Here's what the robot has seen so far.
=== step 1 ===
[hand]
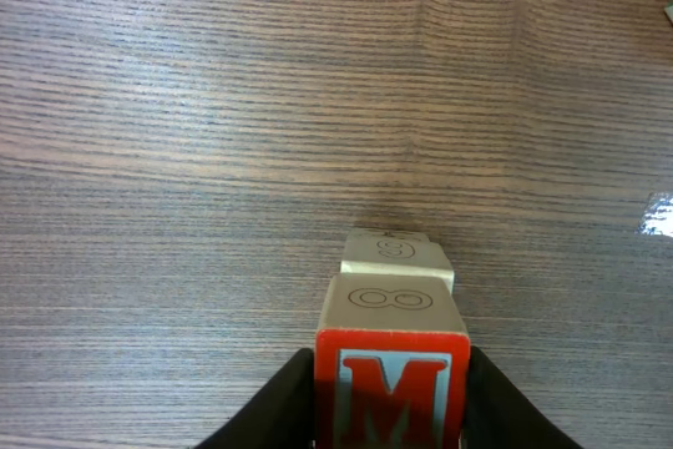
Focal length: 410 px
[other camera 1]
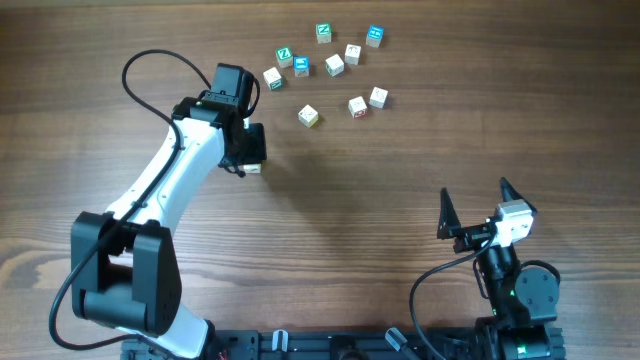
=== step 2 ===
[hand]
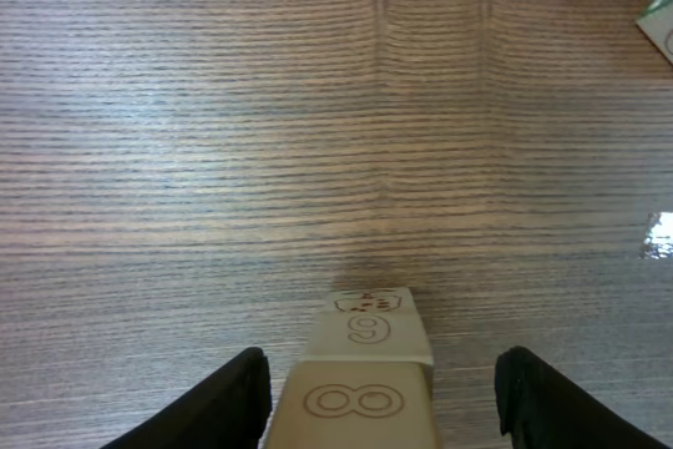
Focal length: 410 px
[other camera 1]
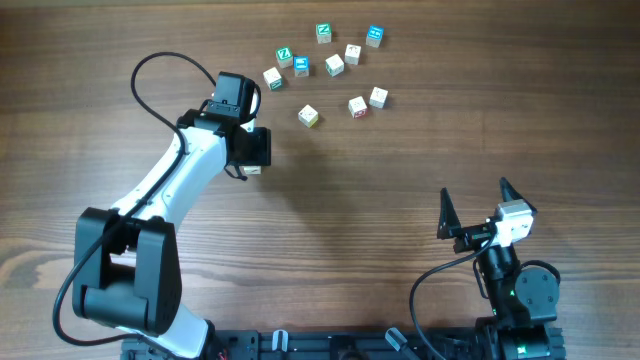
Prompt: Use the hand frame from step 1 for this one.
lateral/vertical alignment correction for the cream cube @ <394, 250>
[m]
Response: right: 0.002 metres; up: 0.009 metres

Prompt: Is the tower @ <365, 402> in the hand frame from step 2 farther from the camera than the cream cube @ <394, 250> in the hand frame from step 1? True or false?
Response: false

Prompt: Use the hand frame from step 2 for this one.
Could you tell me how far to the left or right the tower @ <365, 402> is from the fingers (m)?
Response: left: 0.004 metres

